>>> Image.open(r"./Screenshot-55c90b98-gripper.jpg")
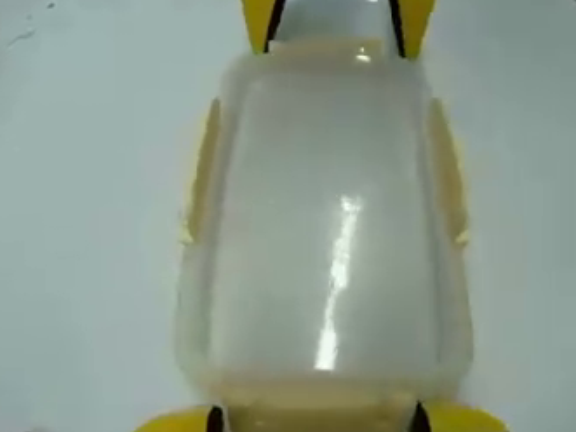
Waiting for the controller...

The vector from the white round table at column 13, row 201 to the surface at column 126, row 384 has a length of 6 inches.
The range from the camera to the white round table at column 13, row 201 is 7 inches.
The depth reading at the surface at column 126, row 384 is 5 inches.
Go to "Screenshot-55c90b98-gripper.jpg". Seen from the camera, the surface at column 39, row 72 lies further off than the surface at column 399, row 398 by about 5 inches.
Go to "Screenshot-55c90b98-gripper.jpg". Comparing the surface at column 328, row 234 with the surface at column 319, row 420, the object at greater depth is the surface at column 328, row 234.
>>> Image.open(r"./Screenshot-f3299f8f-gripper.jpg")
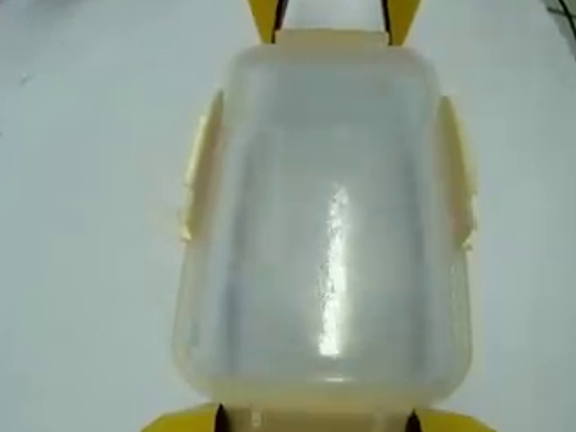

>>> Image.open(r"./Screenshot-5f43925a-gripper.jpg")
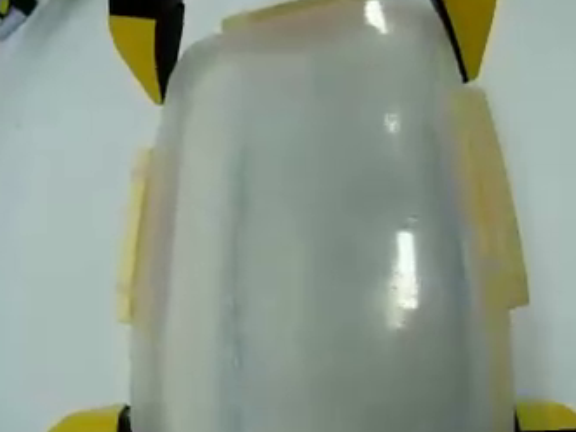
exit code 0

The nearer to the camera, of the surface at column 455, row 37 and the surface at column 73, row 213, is the surface at column 455, row 37.
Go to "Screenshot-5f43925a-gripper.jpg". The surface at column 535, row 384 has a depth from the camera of 5 inches.
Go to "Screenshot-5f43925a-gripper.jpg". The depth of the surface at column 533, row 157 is 6 inches.
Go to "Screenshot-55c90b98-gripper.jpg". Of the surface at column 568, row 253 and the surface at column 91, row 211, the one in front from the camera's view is the surface at column 568, row 253.
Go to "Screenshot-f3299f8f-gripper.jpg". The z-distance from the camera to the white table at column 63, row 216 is 10 inches.
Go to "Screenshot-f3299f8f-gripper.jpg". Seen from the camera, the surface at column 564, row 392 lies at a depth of 6 inches.
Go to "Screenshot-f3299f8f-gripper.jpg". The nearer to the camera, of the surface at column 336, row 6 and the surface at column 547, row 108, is the surface at column 547, row 108.
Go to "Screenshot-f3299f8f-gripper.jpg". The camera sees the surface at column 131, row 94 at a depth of 11 inches.
